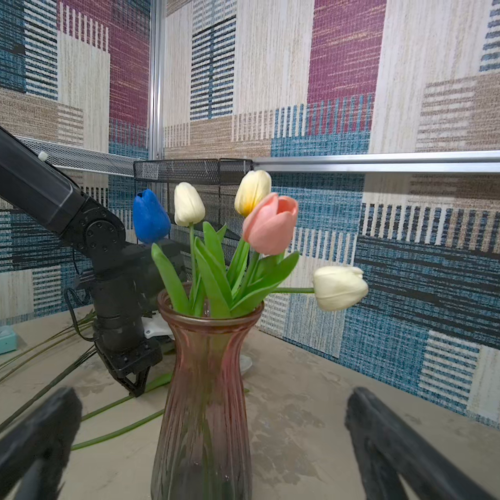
On which side of the pink tulip near (268, 226) do the gripper's jaws appear in the photo, left or right?

left

Answer right or left: where is the blue tulip near (146, 226) relative to the yellow tulip near (257, 183) in the photo?

left

Assuming the yellow tulip near (257, 183) stays put, should the white tulip near (340, 287) be carried down or up in the picture to reach it?

up

When the pink tulip near (268, 226) is moved over to the yellow tulip near (257, 183), does it end up farther from the camera or closer to it?

farther

The white tulip near (340, 287) stays where it is. Does the yellow tulip near (257, 183) need to be moved left or right to reach it?

right

Does 3 in of forward motion undershoot the blue tulip near (146, 226), in terms of where the gripper's fingertips end up?

yes

